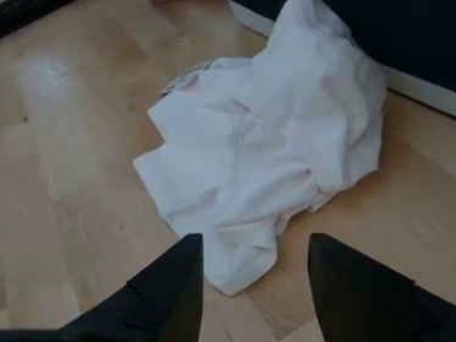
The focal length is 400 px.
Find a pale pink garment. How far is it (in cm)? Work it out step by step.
Location: (276, 130)
Edges: (166, 222), (364, 52)
Size in pixels = sqrt((364 - 166)^2 + (222 - 52)^2) = 261 px
True size ≈ 14.6 cm
Distance = focal length * true size / size in pixels = 400 * 14.6 / 261 = 22.4 cm
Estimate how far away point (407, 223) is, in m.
0.206
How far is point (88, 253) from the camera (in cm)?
25.2
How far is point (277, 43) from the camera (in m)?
0.219
